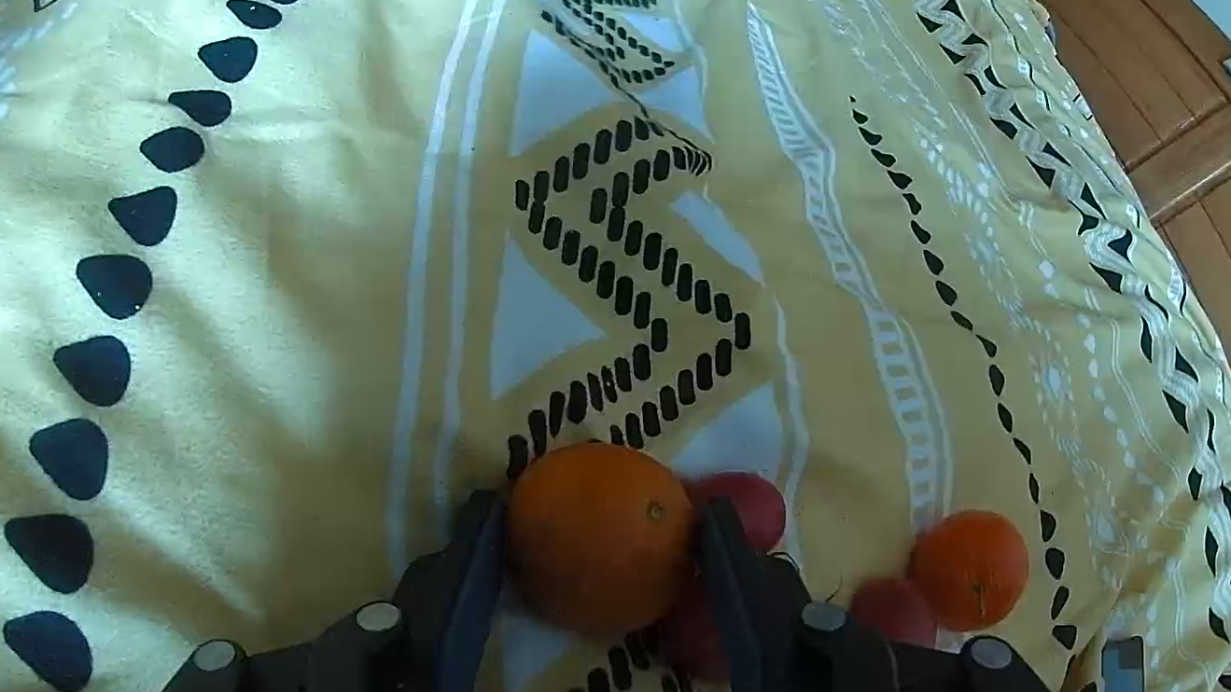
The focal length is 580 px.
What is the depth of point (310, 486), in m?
0.095
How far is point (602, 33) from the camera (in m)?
0.212
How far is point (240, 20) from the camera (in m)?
0.115
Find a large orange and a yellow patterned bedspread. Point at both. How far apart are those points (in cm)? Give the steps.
Large orange: pixel (597, 516), depth ≈ 10.0 cm
Yellow patterned bedspread: pixel (328, 174), depth ≈ 12.0 cm
Offset across the image ≈ 9.7 cm
Depth offset = 12.0 - 10.0 = 2.0 cm
Straight-line distance = √(offset across the image² + depth offset²) = √(9.7² + 2.0²) = 9.9 cm
